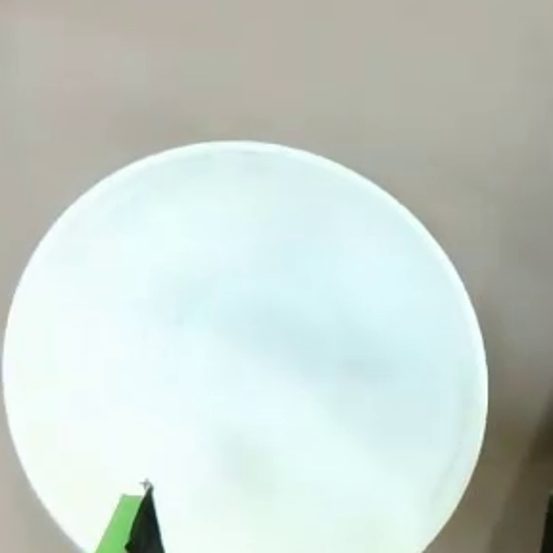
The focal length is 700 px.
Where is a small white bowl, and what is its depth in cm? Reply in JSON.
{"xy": [244, 379], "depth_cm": 15.6}
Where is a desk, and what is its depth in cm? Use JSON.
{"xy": [296, 8], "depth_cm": 18.8}
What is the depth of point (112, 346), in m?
0.154
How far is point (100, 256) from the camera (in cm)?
14.9
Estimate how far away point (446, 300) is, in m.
0.146
